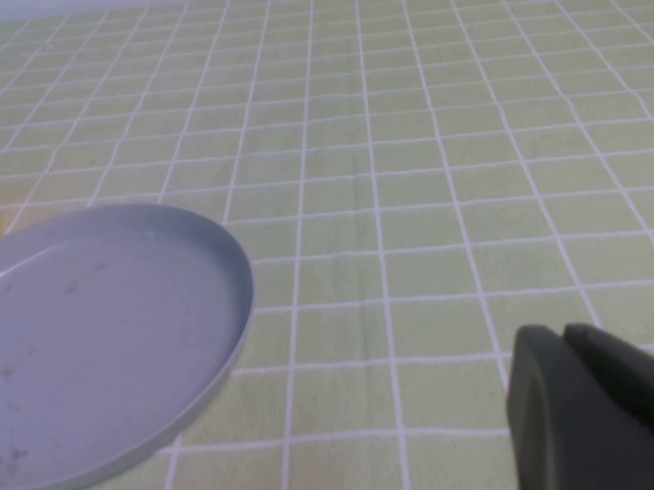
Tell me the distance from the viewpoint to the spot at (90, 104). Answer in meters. 0.568 meters or so.
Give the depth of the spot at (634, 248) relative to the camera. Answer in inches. Its depth is about 14.0 inches.
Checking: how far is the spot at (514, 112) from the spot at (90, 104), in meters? 0.370 meters
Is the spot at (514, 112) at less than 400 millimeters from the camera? No
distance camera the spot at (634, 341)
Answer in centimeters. It's roughly 30.6 centimeters from the lens.
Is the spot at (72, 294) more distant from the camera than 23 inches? No
